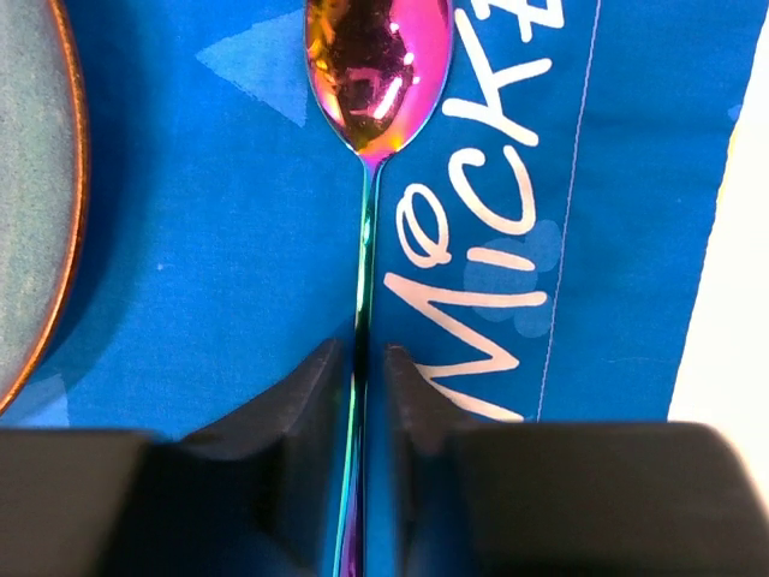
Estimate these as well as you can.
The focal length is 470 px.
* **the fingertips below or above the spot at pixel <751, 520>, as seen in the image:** above
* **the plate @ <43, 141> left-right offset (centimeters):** left by 8
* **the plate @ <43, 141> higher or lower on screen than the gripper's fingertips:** higher
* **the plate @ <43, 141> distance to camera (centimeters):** 12
